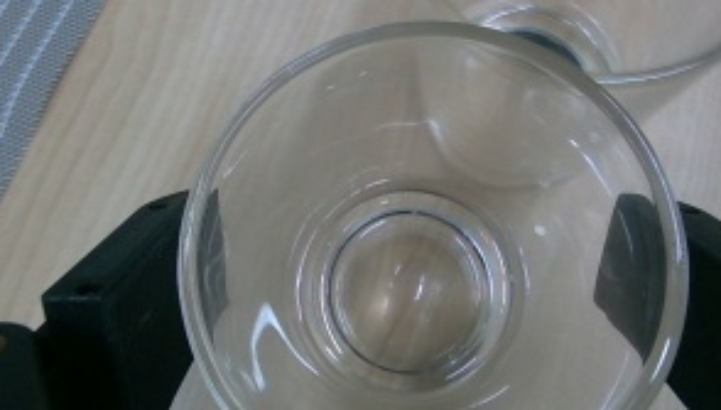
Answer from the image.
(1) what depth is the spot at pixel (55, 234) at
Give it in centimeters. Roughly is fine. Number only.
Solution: 19
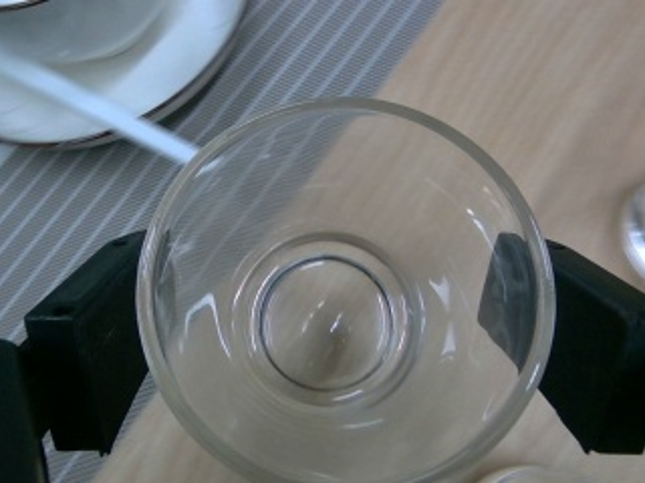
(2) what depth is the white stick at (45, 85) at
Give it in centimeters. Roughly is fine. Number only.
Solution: 20
